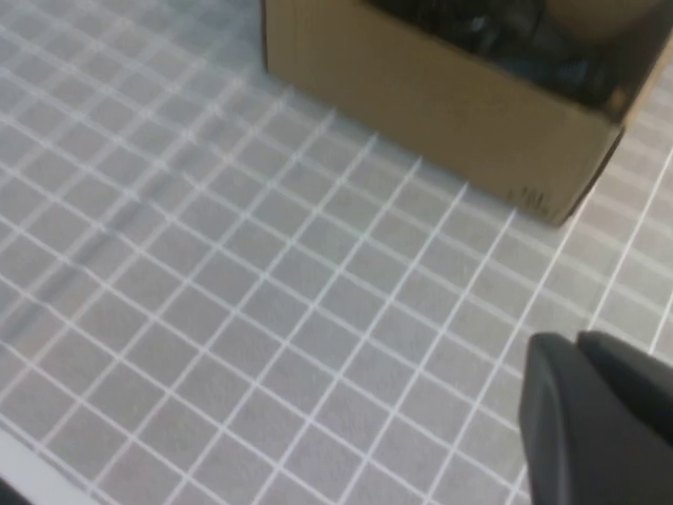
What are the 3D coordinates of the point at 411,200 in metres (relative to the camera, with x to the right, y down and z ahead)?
(0.074, -0.053, 0.560)

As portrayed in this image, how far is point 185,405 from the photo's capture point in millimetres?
456

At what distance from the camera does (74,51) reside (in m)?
0.62

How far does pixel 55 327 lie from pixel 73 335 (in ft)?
0.05

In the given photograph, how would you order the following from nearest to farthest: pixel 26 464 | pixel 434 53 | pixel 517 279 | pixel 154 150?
pixel 26 464 < pixel 434 53 < pixel 517 279 < pixel 154 150

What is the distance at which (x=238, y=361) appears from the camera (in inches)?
18.71

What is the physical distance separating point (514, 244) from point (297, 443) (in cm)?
25.0

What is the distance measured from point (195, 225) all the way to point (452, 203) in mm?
225

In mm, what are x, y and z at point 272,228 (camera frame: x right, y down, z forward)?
(-47, -27, 536)

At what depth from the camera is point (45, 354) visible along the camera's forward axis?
469mm

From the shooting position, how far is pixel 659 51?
50.0 cm

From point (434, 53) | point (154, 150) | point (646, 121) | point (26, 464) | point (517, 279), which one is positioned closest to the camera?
point (26, 464)

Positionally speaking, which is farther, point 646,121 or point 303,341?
point 646,121

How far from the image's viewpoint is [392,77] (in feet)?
1.73

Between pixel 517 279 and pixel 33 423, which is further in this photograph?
pixel 517 279

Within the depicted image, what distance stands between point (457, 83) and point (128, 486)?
375 mm

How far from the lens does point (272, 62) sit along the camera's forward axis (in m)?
0.61

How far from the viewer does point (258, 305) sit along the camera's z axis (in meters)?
0.50

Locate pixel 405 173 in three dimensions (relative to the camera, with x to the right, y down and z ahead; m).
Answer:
(0.071, -0.079, 0.574)

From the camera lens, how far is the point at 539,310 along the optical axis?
511mm

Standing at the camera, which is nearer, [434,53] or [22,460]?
[22,460]

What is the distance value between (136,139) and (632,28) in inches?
18.47

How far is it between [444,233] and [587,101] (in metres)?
0.18
